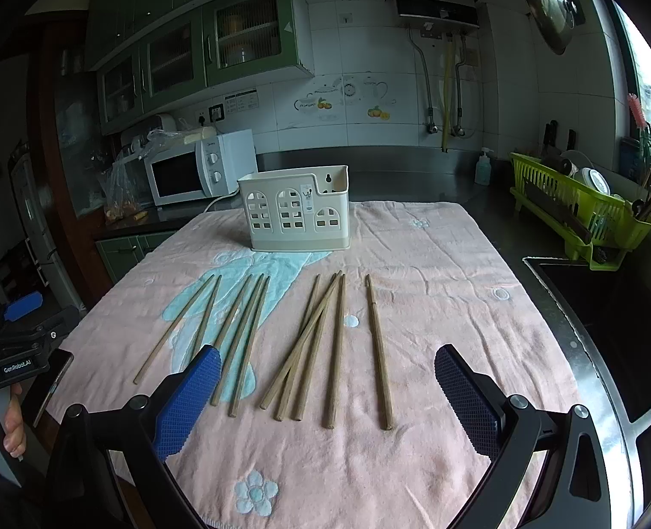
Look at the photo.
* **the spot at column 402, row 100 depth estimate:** 38.6 inches
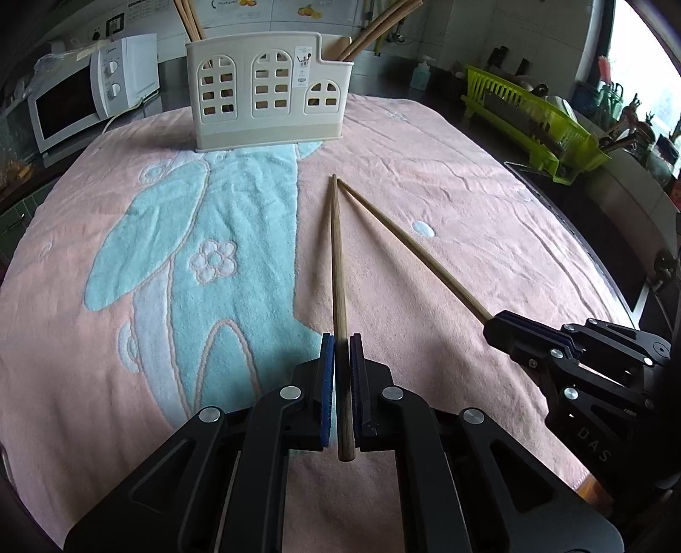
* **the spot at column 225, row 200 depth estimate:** 8.2 inches
